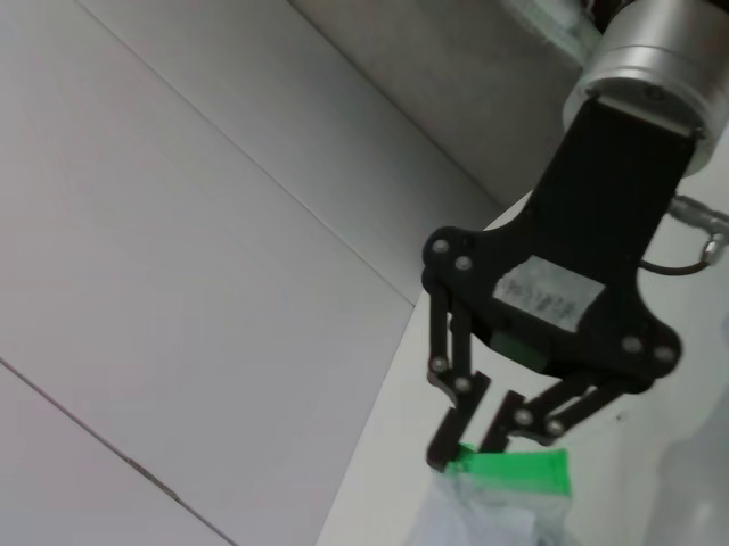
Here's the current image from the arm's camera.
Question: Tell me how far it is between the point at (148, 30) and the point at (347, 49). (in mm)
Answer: 342 mm

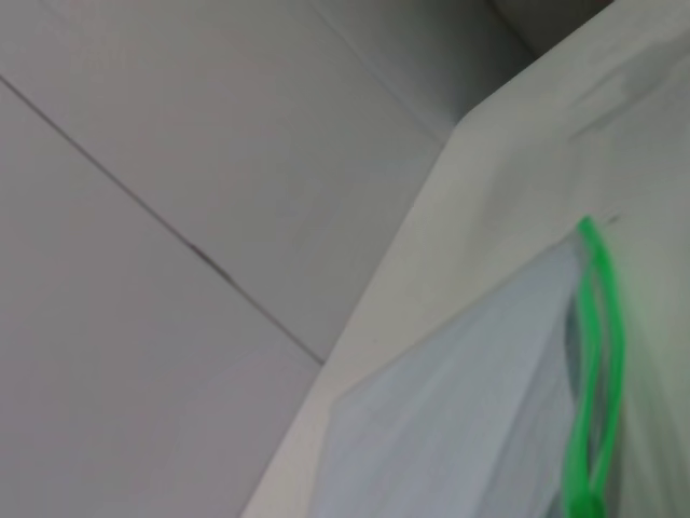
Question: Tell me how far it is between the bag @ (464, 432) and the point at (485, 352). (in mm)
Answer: 62 mm

